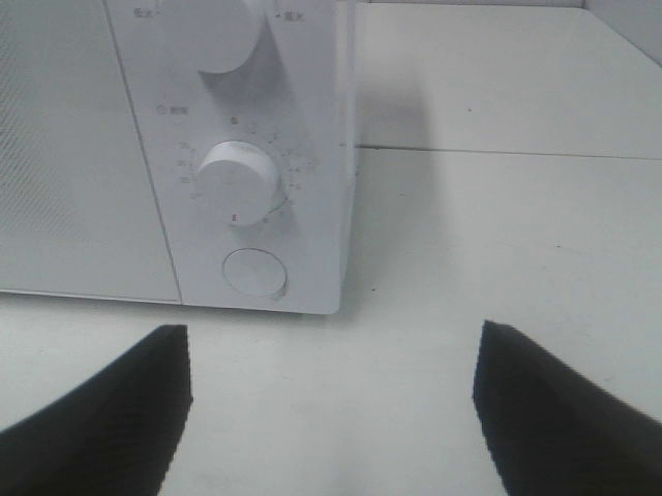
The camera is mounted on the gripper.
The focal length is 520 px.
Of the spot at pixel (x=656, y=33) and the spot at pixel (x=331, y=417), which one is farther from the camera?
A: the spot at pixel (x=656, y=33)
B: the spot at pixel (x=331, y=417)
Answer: A
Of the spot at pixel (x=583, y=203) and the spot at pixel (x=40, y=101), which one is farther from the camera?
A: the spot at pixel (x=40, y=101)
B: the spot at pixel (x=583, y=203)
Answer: B
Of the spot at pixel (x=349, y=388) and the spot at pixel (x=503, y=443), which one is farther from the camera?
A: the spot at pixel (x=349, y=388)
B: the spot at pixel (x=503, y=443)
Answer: A
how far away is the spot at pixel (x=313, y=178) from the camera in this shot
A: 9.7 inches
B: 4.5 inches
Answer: A
